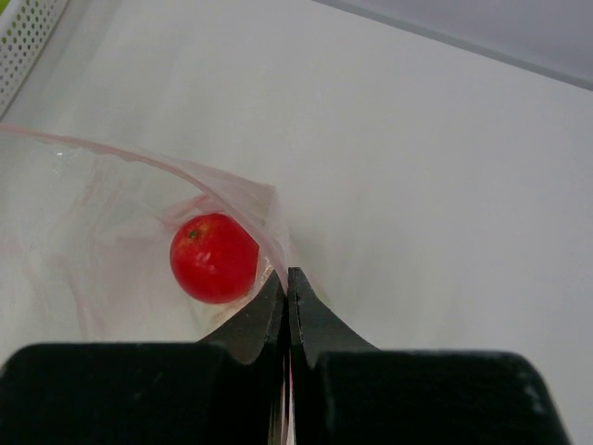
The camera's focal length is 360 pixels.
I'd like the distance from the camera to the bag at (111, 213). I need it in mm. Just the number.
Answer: 430
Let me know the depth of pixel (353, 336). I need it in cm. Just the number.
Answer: 8
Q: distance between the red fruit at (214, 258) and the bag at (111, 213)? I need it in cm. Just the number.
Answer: 20
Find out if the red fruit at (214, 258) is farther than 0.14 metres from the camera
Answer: yes
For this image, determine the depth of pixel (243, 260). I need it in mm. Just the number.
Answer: 309
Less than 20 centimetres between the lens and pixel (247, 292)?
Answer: no
